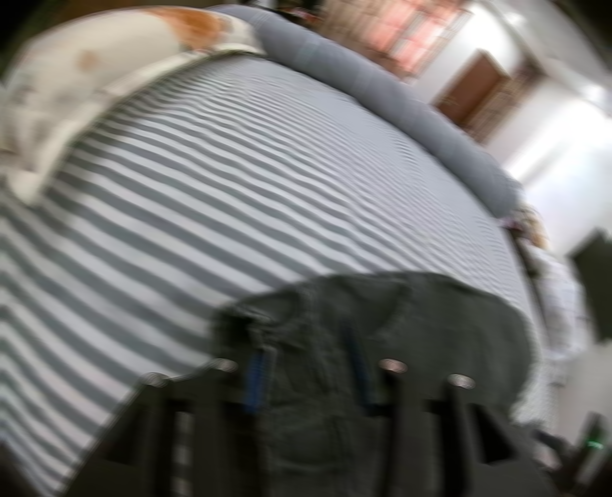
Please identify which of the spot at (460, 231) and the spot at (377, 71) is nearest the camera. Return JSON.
{"result": "spot at (460, 231)"}
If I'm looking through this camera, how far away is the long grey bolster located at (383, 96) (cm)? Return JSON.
{"result_cm": 57.5}
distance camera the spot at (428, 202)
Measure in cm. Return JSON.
{"result_cm": 38.3}
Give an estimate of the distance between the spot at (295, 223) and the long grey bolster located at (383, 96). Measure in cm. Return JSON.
{"result_cm": 66.4}
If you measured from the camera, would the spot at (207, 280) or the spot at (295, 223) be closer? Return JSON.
{"result": "spot at (207, 280)"}
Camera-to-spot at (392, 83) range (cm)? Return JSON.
{"result_cm": 56.9}
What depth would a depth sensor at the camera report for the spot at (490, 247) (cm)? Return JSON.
{"result_cm": 52.5}
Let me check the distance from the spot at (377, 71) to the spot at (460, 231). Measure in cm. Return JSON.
{"result_cm": 57.0}
